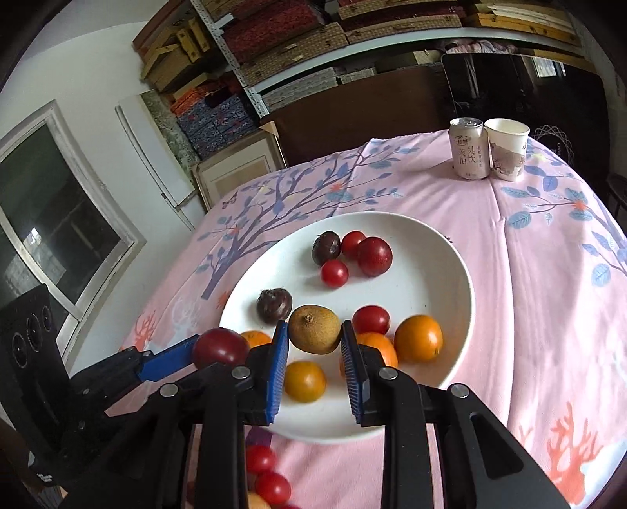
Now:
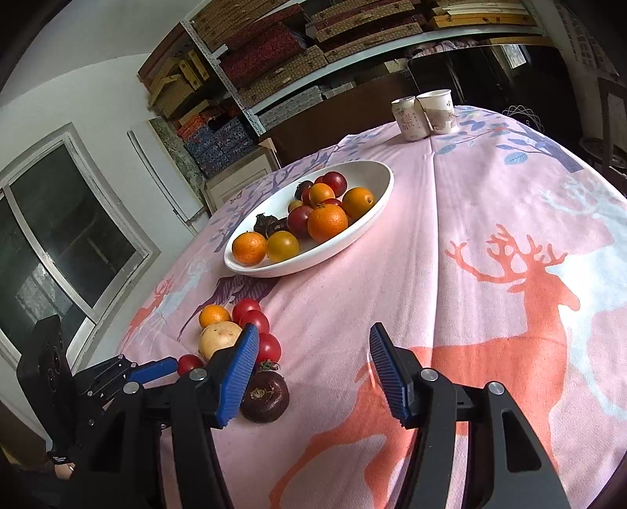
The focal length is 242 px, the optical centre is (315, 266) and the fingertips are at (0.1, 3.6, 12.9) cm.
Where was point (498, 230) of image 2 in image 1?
[565, 413]
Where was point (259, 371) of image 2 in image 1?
out of view
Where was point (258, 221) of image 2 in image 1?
[262, 303]
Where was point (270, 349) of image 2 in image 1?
out of view
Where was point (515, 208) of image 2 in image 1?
[588, 372]
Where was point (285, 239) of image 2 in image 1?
[306, 375]
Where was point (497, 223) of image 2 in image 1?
[568, 401]
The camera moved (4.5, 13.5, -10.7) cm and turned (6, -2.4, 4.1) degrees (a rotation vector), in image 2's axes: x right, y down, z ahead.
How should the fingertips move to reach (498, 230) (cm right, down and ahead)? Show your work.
Same point in image 1: (565, 413)
Lens distortion: too large to triangulate
Estimated depth ≈ 16.2 cm
Right of the camera ≈ 15.7 cm
Down from the camera ≈ -3.1 cm
Offset = (right, down, depth) - fingertips = (15.7, -3.1, 16.2) - (0.1, 3.6, 12.9) = (15.6, -6.7, 3.3) cm
Is that point where the fingertips would close? no
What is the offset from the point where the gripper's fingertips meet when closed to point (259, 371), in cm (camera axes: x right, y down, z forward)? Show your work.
Same point in image 1: out of view, so can't triangulate
Estimated depth ≈ 17.2 cm
Right of the camera ≈ -4.4 cm
Down from the camera ≈ 8.1 cm
Offset = (right, down, depth) - fingertips = (-4.4, 8.1, 17.2) - (0.1, 3.6, 12.9) = (-4.5, 4.5, 4.3) cm
Is that point where the fingertips would close? no
